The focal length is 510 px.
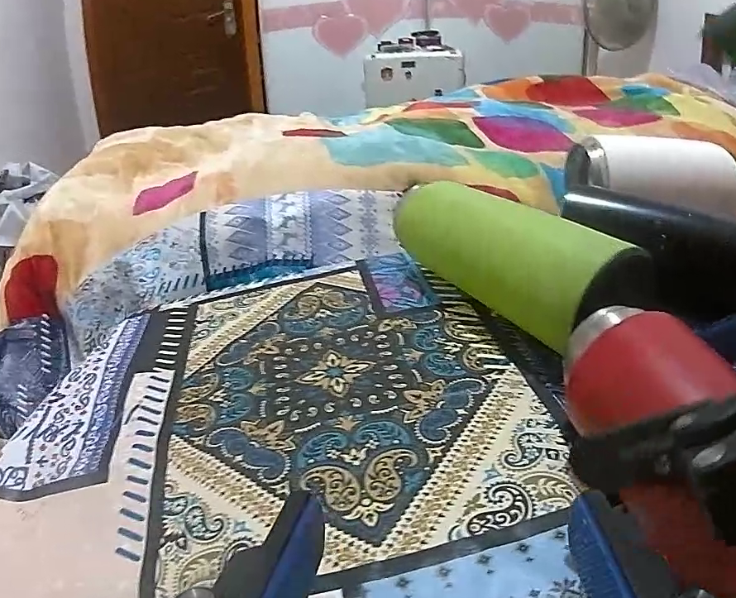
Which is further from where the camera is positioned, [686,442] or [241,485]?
[241,485]

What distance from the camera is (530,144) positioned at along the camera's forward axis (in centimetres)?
76.6

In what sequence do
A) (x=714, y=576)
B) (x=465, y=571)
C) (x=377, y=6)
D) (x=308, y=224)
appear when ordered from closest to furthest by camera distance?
(x=714, y=576) → (x=465, y=571) → (x=308, y=224) → (x=377, y=6)

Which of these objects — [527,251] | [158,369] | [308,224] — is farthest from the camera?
[308,224]

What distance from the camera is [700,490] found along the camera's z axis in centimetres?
7.8

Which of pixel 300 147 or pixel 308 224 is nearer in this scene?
pixel 308 224

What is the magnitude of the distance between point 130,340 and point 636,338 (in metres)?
0.303

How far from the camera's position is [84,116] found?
2.337 m

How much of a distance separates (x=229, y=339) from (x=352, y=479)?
14.3 centimetres

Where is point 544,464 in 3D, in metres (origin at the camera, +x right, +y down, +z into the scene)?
(0.069, 0.065, 0.184)

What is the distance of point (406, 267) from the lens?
35.7 cm

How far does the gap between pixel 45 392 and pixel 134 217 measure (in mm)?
239

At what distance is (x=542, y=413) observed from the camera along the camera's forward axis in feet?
0.688

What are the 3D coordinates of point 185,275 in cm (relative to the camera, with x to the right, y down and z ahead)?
(-19.1, -2.9, 50.9)

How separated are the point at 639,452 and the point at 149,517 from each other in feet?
0.614

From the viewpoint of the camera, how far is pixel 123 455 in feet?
0.721

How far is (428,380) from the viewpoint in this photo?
243 millimetres

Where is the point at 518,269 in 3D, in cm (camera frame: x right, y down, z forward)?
(7.1, -1.5, 23.6)

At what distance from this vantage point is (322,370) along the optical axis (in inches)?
10.31

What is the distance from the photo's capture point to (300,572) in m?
0.093

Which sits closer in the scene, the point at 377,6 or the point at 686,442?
the point at 686,442

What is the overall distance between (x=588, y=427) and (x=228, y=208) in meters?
0.467

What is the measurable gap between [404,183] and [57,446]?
46.3 cm
